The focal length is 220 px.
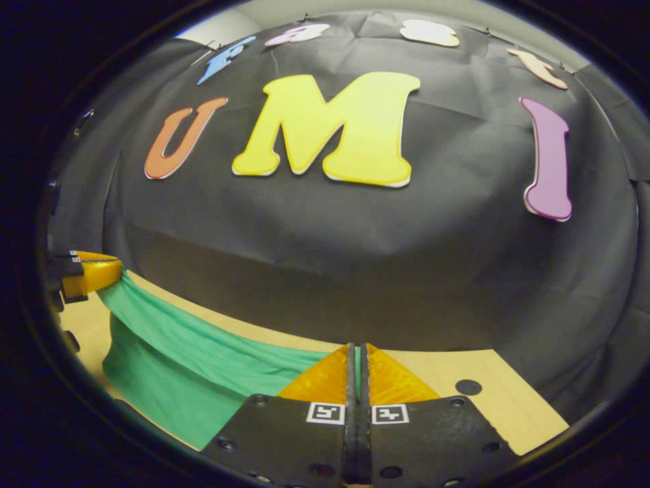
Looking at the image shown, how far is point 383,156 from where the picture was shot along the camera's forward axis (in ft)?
1.052

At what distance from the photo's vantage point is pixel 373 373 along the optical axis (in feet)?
0.305

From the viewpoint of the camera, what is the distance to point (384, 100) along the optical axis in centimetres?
32.0

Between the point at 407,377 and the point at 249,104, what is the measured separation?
608mm

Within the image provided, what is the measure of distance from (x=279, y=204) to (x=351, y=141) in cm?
17.4

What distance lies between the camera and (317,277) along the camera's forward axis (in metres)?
0.354

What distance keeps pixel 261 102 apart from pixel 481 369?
0.809 meters

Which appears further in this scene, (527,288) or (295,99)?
(295,99)

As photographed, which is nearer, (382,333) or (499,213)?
(499,213)

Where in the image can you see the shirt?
[184,366]

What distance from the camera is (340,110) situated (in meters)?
0.342

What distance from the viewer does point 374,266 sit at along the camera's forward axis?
330 millimetres

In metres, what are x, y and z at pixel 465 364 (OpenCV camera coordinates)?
(0.266, 0.274, 0.299)

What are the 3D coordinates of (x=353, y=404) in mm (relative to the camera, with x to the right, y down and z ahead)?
(8, 75, 66)

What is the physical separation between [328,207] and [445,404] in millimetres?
325

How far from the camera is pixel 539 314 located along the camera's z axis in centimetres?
25.4

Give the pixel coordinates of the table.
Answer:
(489, 400)

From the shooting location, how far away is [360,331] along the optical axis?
0.362m

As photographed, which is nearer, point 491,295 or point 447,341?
point 491,295
